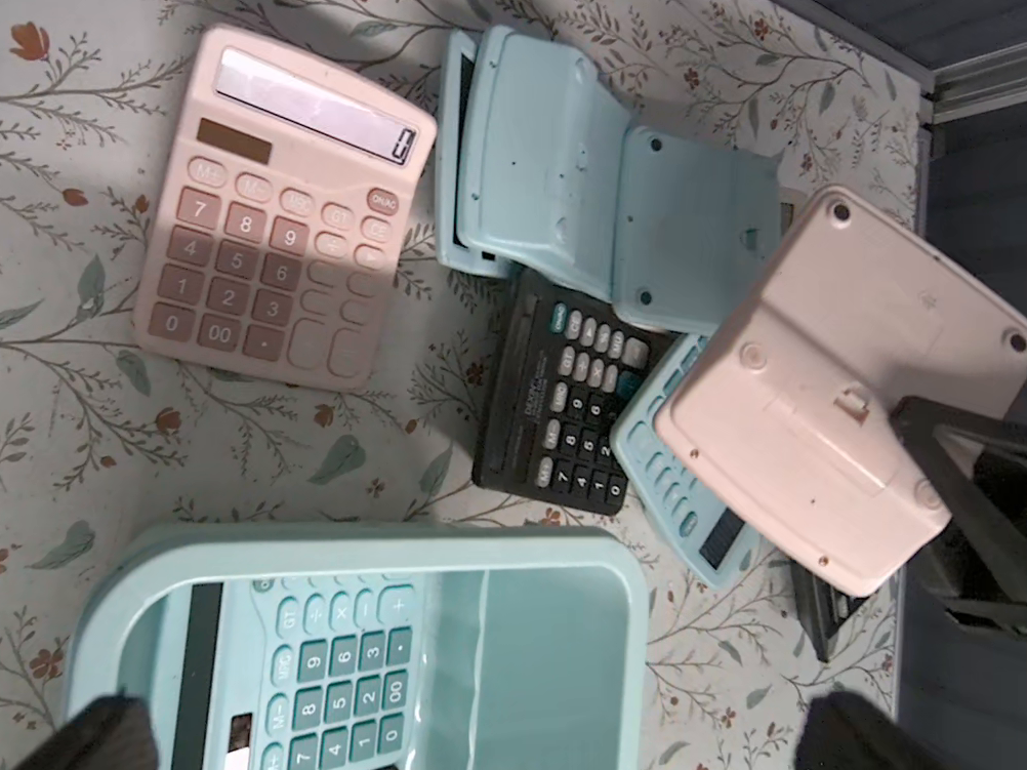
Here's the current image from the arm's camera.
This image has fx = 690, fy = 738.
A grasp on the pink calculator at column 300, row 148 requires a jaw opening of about 117 mm.
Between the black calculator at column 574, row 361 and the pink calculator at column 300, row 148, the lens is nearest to the pink calculator.
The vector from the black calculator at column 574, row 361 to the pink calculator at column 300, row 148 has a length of 199 mm.
